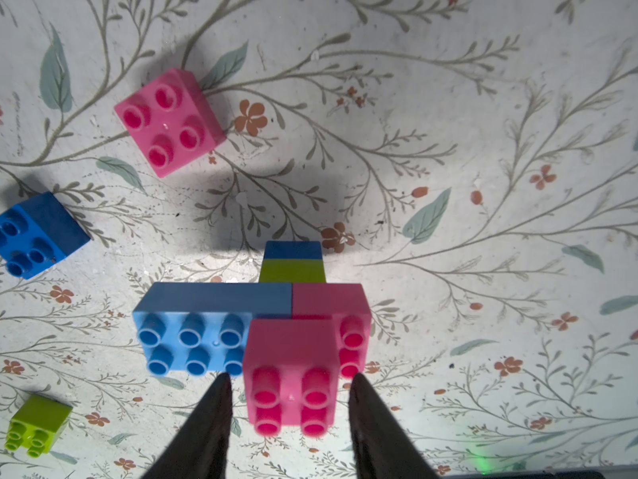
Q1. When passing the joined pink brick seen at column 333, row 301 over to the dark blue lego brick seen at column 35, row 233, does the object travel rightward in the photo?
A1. no

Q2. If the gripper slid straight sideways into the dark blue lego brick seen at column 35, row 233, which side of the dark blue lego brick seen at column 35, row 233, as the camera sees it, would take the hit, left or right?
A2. right

